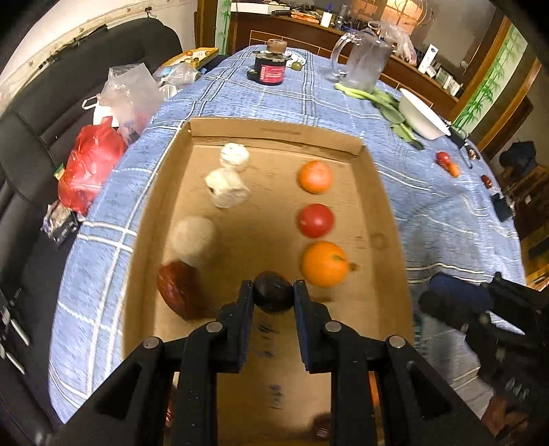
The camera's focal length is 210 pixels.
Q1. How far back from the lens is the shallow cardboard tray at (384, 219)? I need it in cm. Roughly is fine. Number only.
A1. 18

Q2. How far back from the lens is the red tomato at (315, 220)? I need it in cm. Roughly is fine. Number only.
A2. 17

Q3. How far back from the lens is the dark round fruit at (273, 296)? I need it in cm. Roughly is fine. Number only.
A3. 11

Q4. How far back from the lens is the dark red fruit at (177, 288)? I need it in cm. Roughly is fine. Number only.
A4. 13

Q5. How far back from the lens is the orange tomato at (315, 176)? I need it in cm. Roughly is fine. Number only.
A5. 19

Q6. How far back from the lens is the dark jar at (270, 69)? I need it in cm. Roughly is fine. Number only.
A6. 29

